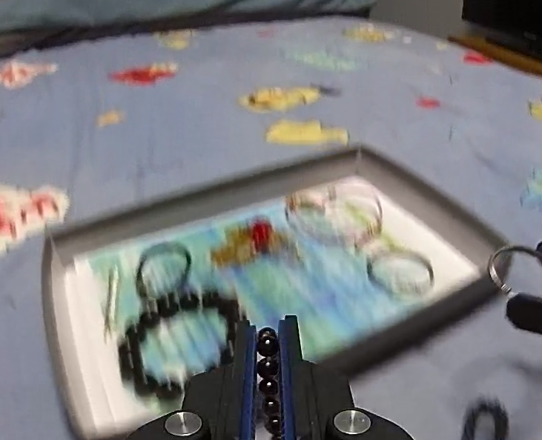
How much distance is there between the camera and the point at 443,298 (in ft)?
0.846

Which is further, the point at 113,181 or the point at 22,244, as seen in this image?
the point at 113,181

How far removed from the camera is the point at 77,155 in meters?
0.501

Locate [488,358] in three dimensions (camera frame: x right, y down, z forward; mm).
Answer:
(134, 86, 251)

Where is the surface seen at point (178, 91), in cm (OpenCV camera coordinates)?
(-14.6, -20.3, 69.0)

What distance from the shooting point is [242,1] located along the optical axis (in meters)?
1.160

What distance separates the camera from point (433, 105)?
2.089 feet

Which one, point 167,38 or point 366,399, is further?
point 167,38

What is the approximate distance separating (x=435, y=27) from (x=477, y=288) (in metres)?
2.091

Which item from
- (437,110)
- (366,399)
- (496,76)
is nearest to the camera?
(366,399)

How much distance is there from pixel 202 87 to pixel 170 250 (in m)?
0.424

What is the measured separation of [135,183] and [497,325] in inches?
13.82

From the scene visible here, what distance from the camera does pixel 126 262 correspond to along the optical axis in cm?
34.2

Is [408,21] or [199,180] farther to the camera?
[408,21]

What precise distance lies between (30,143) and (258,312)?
42.2 cm

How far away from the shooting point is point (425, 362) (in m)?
0.254

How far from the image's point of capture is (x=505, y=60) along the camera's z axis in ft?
4.527

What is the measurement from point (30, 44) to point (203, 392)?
116.8 cm

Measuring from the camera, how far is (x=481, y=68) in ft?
2.746

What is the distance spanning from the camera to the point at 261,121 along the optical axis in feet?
1.882

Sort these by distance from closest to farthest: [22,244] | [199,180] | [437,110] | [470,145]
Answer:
[22,244] → [199,180] → [470,145] → [437,110]

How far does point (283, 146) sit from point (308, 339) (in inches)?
11.07

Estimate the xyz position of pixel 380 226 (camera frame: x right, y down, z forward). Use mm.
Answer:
(92, 5, 374)
